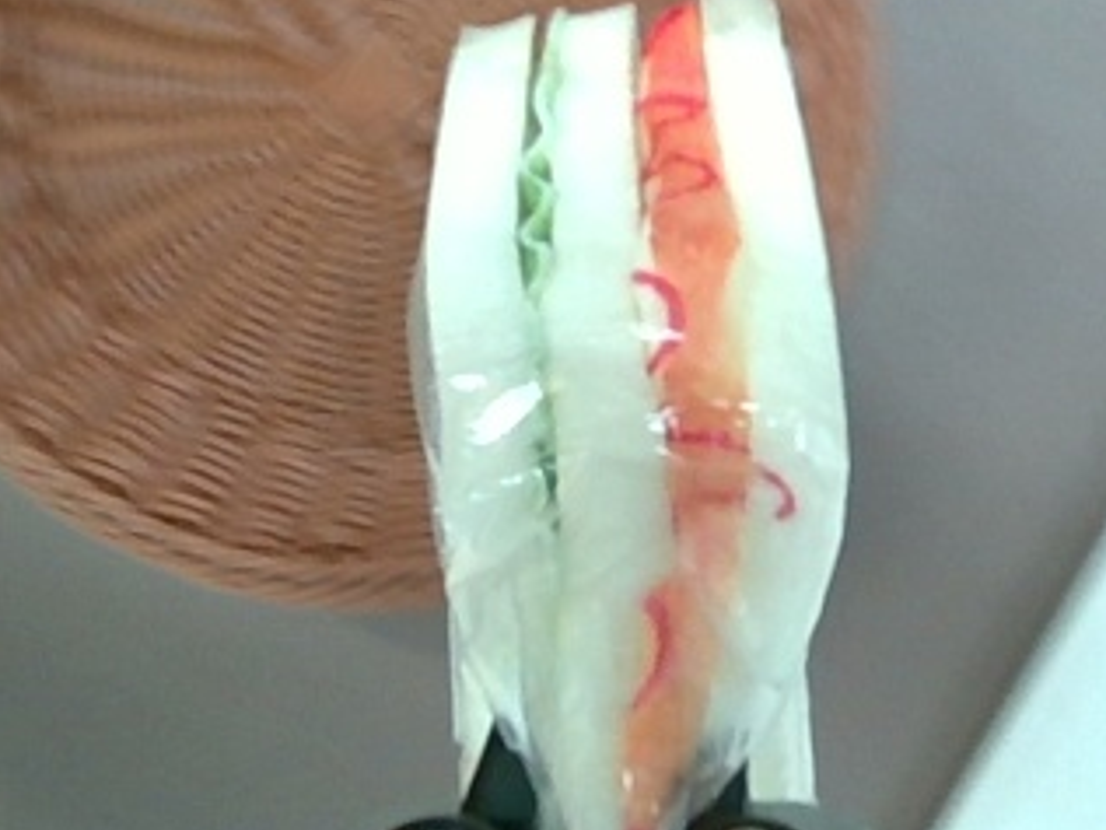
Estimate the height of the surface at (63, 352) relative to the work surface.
approx. 0.028 m

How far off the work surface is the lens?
approx. 0.422 m

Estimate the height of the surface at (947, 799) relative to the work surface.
approx. 0.000 m

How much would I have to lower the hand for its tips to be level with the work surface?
approx. 0.268 m

